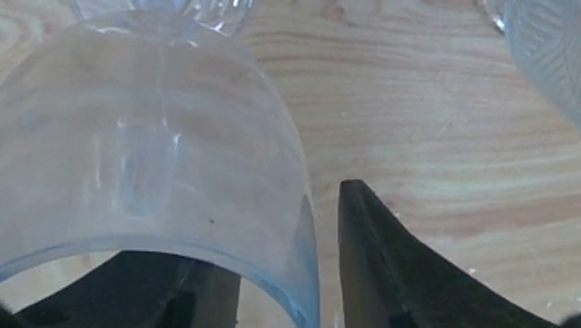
spatial distance the spot at [536, 232] to the spot at [496, 74] (centimetres) ... 8.5
foreground pick, the spot at [444, 92] vs the spot at [568, 242] ... spot at [444, 92]
the spot at [536, 232] depth (from camera) (centimetres) ... 32.8
measured distance the spot at [568, 242] to the spot at [444, 92] (centimetres) ... 10.4
dist the spot at [555, 22] to the spot at [87, 276] (centimetres) ... 15.2
far object the spot at [496, 74] vs the spot at [555, 22] ... spot at [496, 74]
further back: the spot at [87, 276] or the spot at [416, 191] ... spot at [416, 191]
